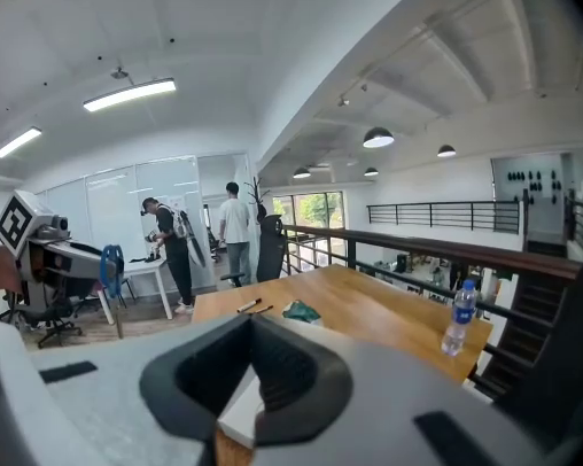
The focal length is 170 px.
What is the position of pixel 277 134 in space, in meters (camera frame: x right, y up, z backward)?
(-0.143, 1.227, -2.004)

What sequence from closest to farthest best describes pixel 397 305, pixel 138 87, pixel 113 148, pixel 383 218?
pixel 397 305 < pixel 138 87 < pixel 113 148 < pixel 383 218

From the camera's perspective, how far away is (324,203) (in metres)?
6.78

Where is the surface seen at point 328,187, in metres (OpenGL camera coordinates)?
(1.372, 1.624, -6.251)

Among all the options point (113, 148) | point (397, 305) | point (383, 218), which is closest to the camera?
point (397, 305)

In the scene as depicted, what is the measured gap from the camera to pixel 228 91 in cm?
247.4

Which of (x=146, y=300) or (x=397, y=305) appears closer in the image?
(x=397, y=305)

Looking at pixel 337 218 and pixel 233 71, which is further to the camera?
pixel 337 218

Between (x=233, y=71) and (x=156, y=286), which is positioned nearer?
(x=233, y=71)

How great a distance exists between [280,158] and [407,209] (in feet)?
15.22

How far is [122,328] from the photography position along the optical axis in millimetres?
1372

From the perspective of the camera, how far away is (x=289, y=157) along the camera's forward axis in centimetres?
498.8

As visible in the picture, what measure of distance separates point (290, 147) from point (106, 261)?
17.853ft

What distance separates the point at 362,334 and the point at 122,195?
3547mm

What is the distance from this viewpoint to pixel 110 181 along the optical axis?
190.1 cm

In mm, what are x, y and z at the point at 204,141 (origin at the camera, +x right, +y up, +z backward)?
(-1399, 1558, -2468)

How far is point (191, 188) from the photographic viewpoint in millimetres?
2573

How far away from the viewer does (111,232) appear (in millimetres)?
2011

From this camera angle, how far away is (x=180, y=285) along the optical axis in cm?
192.4

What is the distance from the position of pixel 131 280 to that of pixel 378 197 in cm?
797.4

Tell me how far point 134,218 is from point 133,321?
5.591 ft

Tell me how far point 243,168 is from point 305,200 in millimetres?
3757

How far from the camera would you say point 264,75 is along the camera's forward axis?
1.91m
